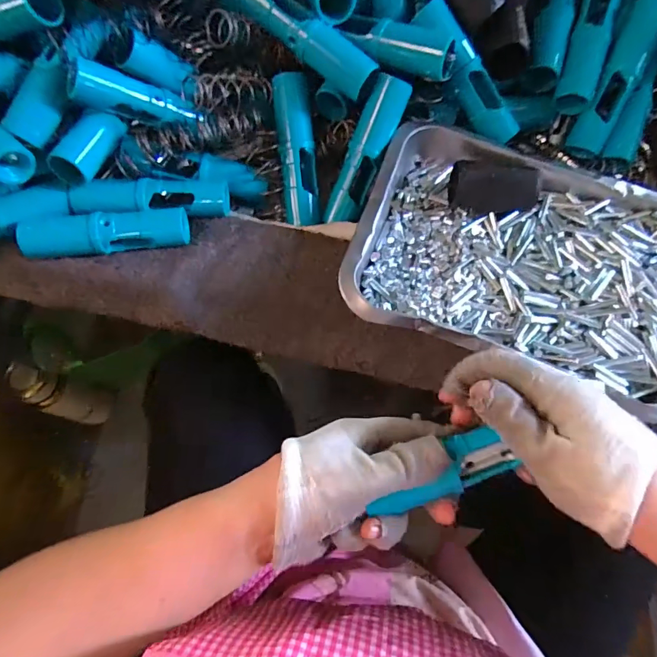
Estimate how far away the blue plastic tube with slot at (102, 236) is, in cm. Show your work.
Endpoints: (15, 240), (189, 226)
Real span ≈ 13.4 cm
Span in the image = √((189 - 15)² + (240 - 226)²) = 175 px
Focal length ≈ 440 px
Depth = focal length · real span / span in the image = 440 · 13.4 / 175 = 33.7 cm
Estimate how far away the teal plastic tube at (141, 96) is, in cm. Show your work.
Endpoints: (67, 77), (199, 120)
Real span ≈ 10.6 cm
Span in the image = √((199 - 67)² + (120 - 77)²) = 139 px
Depth = focal length · real span / span in the image = 440 · 10.6 / 139 = 33.6 cm
